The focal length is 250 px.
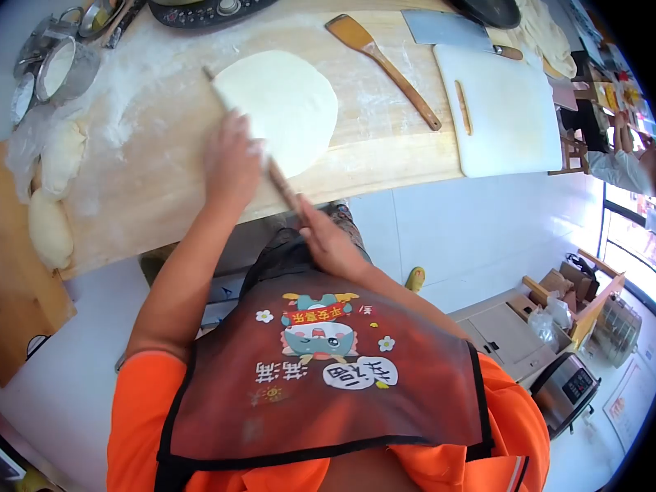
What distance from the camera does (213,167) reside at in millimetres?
336

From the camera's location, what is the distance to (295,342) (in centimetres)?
22.9

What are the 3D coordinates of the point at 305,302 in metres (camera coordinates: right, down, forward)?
(-0.025, 0.063, 0.277)

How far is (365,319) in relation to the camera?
0.259m

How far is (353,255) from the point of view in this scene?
1.271ft

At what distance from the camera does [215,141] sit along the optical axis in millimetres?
341

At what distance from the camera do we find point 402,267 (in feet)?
4.645

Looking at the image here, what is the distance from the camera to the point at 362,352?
231 mm

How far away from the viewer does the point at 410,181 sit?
0.458 metres

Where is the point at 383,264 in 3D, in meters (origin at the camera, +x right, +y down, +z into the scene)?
(0.324, 0.105, 1.438)

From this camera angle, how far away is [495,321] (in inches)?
50.40

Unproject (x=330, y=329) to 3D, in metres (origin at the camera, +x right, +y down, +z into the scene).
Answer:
(0.004, 0.086, 0.252)
